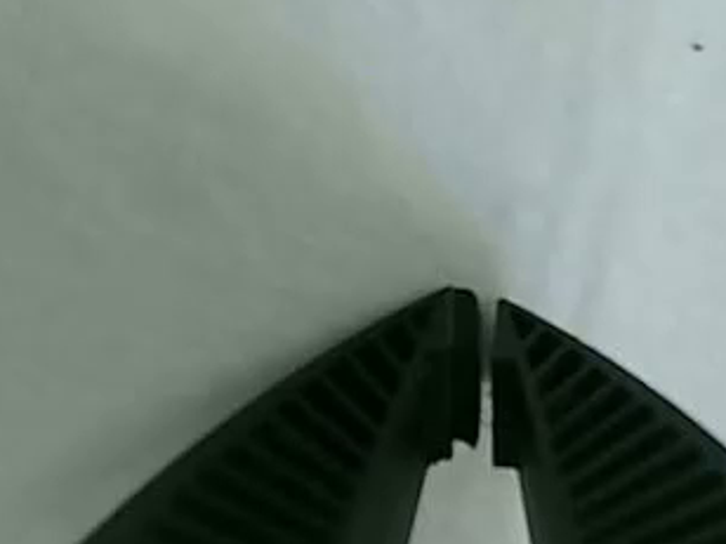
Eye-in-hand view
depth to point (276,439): 10.5 centimeters
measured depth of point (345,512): 9.7 centimeters
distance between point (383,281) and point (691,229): 3.6 centimeters
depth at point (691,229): 12.0 centimeters
